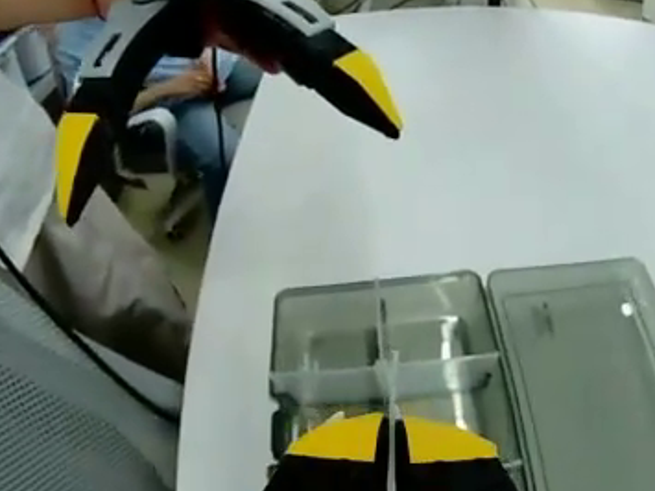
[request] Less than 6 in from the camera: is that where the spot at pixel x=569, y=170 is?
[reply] No.
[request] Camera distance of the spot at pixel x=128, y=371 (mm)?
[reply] About 219 mm.
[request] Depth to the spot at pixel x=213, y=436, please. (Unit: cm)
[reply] About 21.7 cm.
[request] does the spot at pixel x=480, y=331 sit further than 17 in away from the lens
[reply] No.
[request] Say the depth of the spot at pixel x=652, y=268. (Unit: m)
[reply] About 0.220 m.
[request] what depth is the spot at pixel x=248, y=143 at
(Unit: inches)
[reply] About 16.1 in.
